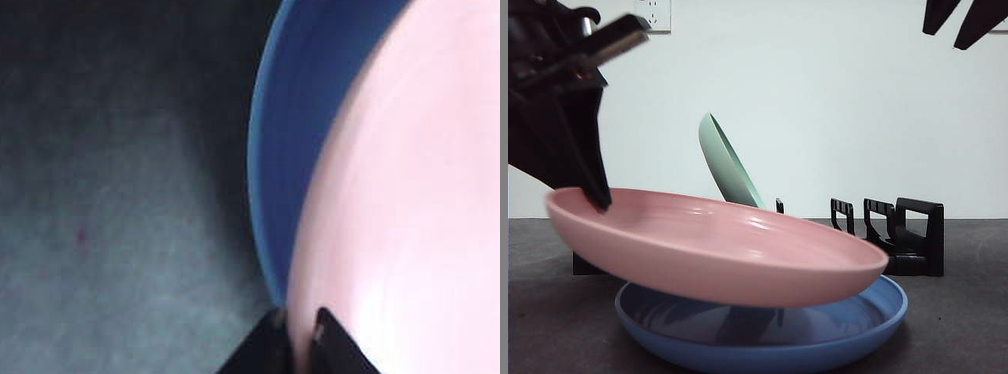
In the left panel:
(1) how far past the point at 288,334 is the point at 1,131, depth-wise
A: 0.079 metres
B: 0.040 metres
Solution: A
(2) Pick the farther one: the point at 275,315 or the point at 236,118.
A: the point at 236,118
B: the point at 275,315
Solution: A
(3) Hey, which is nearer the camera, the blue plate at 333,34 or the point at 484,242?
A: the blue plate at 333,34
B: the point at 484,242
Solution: B
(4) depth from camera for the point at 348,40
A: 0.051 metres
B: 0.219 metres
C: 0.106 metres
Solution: B
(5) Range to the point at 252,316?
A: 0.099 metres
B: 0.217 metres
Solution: B
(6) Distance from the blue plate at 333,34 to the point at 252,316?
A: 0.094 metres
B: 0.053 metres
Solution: A
